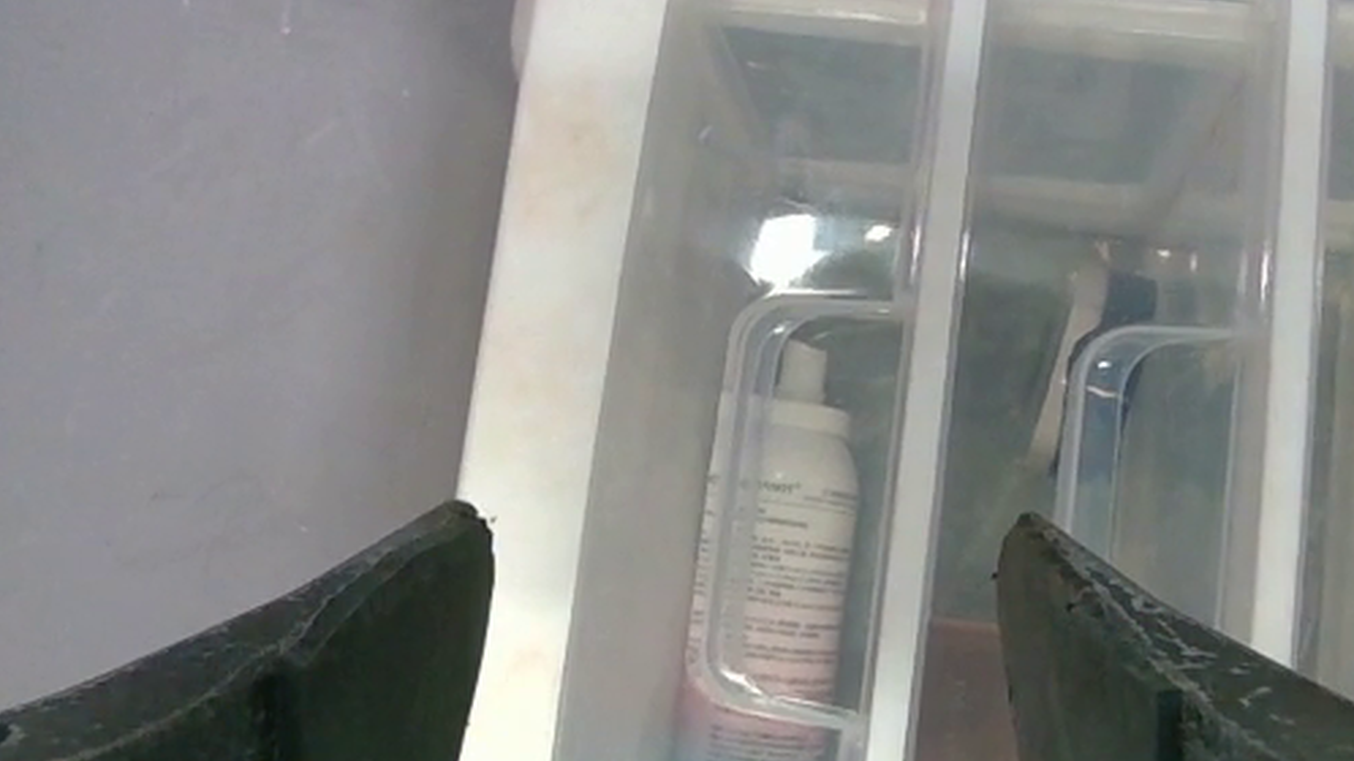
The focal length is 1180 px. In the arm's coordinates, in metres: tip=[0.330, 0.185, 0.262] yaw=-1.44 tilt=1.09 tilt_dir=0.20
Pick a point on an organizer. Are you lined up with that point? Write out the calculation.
Organizer: pixel (1227, 248)
Where the gripper would land if it went straight down: (812, 562)
Offset right in the image ≈ 0.084 m
Offset up in the image ≈ 0.063 m
Image right, in the arm's axes = (cos(yaw), sin(yaw)) = (cos(-1.44), sin(-1.44)) = (0.130, -0.991)
Image up, in the arm's axes = (-sin(yaw), cos(yaw)) = (0.991, 0.130)
Move = offset right × image right + offset up × image up = 0.084 × (0.130, -0.991) + 0.063 × (0.991, 0.130) = (0.073, -0.075) m
Goal = tip + move = (0.330, 0.185) + (0.073, -0.075) = (0.403, 0.110) m
Distance to move = √(0.073² + (-0.075)²) = 0.105 m
Lined up (within 0.02 m)? 0.105 ≥ 0.02, so no
